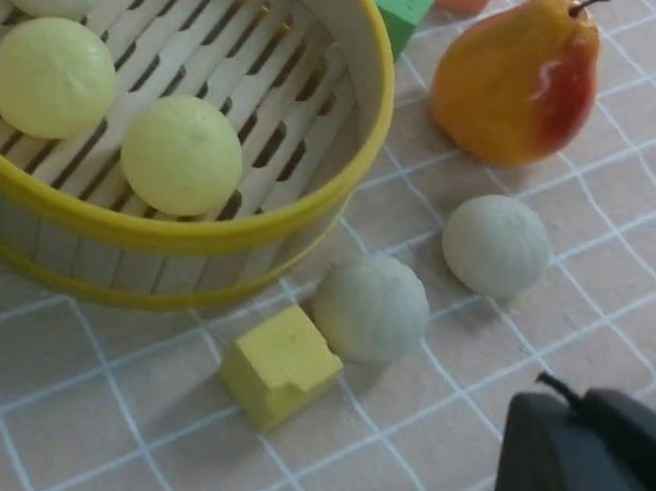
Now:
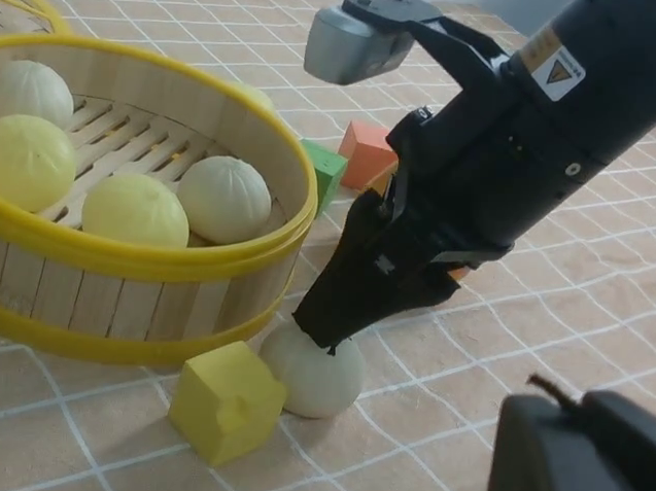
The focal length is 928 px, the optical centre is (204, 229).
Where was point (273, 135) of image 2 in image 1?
out of view
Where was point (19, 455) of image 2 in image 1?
[64, 443]
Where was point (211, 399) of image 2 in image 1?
[260, 385]
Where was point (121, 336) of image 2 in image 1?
[166, 289]
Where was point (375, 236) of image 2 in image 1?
moved
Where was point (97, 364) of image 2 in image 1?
[143, 314]
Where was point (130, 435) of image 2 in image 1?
[177, 405]
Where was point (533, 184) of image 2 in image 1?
moved
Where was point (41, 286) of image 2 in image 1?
[78, 253]
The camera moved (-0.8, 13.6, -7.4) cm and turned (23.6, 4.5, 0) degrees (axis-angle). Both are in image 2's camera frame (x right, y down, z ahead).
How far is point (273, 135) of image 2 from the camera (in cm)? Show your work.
Match in image 1: out of view, so can't triangulate
Depth: about 56.0 cm
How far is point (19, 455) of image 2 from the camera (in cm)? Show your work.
Match in image 1: (64, 443)
Lens distortion: small
Without the rotation = (64, 443) rotated by (-23.6, -4.5, 0) degrees = (-52, 927)
Shift in y = 927 - 455 = 472 px
Pixels from centre = 927 - 229 = 698 px
Depth = (focal length * move down - pixels from centre * move ahead) / shift = (928 * 13.6 - 698 * (-7.4)) / 472 = (12620.8 - (-5165.2)) / 472 = 17786 / 472 = 37.7 cm
